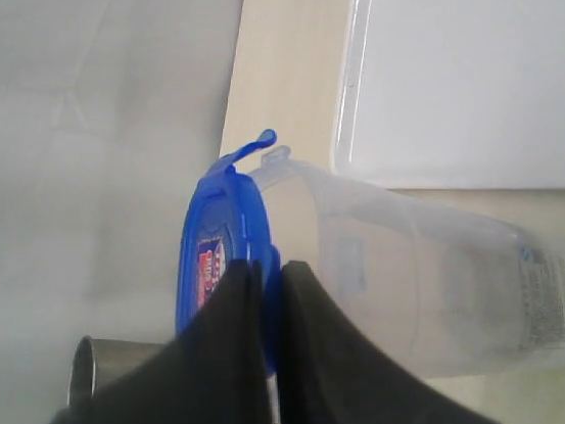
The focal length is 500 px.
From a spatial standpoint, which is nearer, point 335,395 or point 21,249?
point 335,395

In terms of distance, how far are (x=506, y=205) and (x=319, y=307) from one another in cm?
22.6

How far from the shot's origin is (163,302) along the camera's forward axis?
1.993ft

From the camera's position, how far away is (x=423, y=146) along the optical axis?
339 mm

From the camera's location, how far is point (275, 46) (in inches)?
21.25

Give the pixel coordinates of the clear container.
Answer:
(431, 292)

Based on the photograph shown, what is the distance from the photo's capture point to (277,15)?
0.55 m

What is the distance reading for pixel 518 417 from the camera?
10.34 inches

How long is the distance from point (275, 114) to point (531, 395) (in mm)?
349

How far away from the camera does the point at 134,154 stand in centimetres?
57.9

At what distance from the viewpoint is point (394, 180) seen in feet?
1.16

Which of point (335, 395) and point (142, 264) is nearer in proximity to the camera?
point (335, 395)

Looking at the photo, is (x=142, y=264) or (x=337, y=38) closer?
(x=337, y=38)

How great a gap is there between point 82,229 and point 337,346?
0.53 m

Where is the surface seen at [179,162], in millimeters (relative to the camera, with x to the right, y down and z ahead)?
(-125, -60, 607)

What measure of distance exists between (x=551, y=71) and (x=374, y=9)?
173mm

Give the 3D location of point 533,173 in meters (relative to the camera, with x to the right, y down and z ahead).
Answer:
(0.134, -0.021, 0.271)

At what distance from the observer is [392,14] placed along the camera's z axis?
0.38 m
